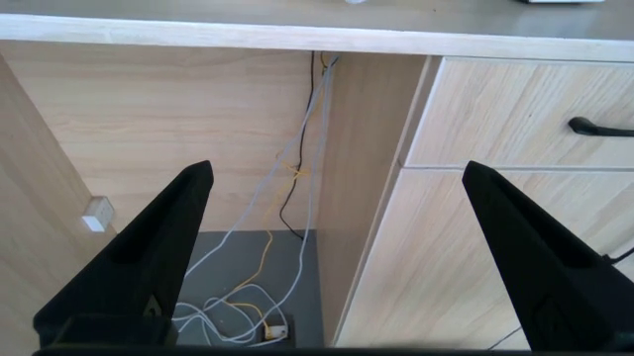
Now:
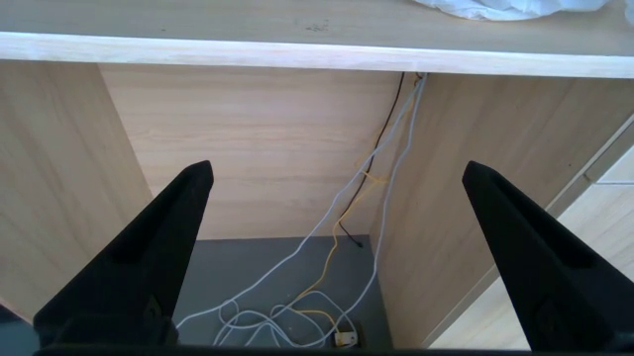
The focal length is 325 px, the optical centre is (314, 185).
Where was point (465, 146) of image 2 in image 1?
[350, 136]
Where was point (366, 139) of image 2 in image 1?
[291, 132]
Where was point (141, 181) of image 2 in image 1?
[69, 173]
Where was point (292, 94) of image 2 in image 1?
[206, 85]
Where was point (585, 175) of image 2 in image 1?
[399, 161]
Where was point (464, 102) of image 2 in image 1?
[350, 91]
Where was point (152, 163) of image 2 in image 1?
[79, 154]
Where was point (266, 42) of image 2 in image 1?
out of view
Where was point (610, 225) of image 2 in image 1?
[449, 214]
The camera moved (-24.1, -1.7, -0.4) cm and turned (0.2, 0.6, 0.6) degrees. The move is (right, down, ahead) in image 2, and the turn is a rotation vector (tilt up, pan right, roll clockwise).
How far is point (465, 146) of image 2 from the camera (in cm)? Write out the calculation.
Same point in image 1: (350, 136)
Lens distortion: small
Without the rotation = (350, 136) rotated by (-0.2, -0.6, -0.6) degrees = (346, 137)
Shift in x = 346 - 465 = -119 px
Pixels from centre = 346 - 314 = 32 px
Depth = (focal length * move right - pixels from centre * move ahead) / shift = (325 * (-24.1) - 32 * (-0.4)) / (-119) = (-7832.5 - (-12.8)) / (-119) = -7819.7 / (-119) = 65.7 cm
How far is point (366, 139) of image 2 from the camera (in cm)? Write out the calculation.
Same point in image 1: (291, 132)
Lens distortion: small
Without the rotation = (291, 132) rotated by (-0.2, -0.6, -0.6) degrees = (287, 133)
Shift in x = 287 - 366 = -79 px
Pixels from centre = 287 - 314 = -27 px
Depth = (focal length * move right - pixels from centre * move ahead) / shift = (325 * (-24.1) - (-27) * (-0.4)) / (-79) = (-7832.5 - 10.8) / (-79) = -7843.3 / (-79) = 99.3 cm
